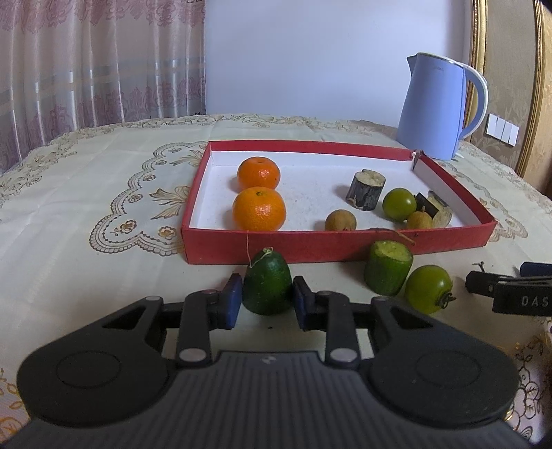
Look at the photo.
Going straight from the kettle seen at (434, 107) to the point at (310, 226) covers 44.2 cm.
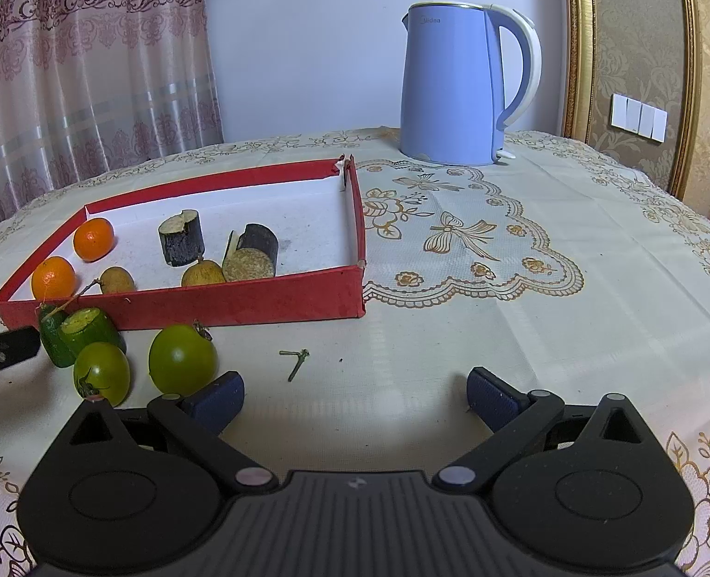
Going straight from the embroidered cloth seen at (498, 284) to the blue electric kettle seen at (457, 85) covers 30.4 cm.
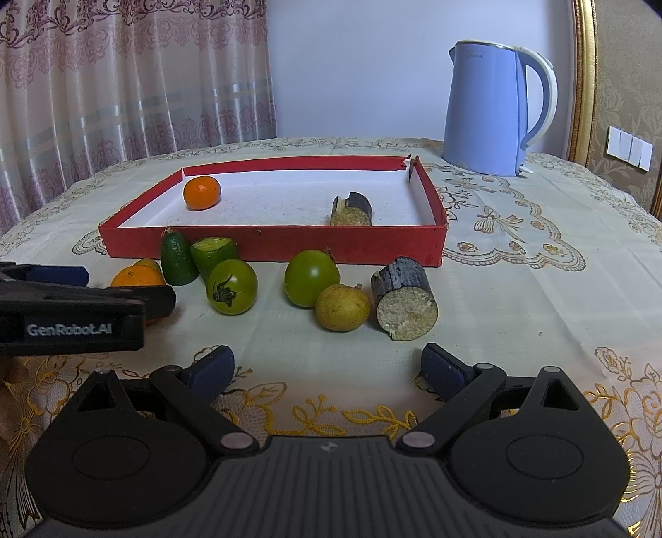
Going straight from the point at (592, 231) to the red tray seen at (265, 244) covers 38.7 cm.
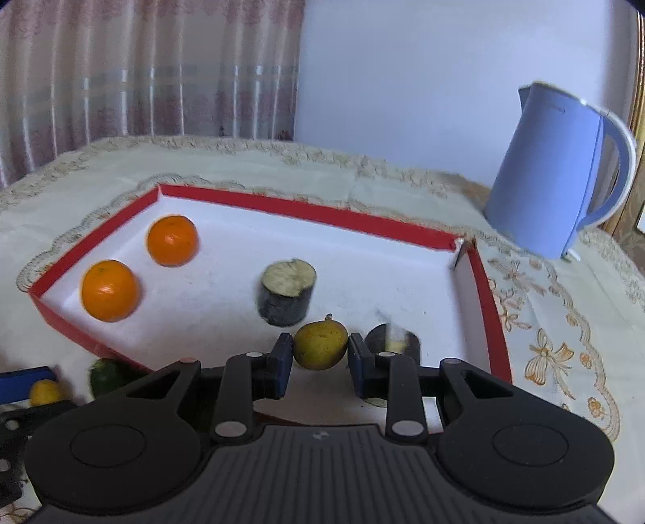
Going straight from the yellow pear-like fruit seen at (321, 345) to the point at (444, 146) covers 102.5 cm.
